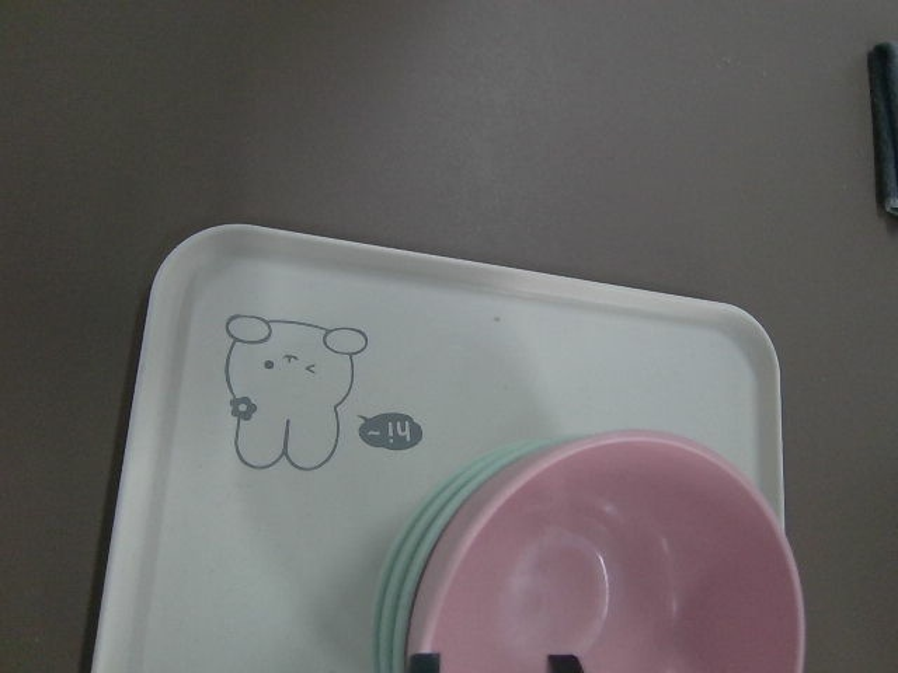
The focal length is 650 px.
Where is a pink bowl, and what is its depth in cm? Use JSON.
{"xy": [622, 550], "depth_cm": 26.2}
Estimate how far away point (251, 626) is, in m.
0.26
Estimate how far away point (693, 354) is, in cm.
34.3
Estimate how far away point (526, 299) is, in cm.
32.0
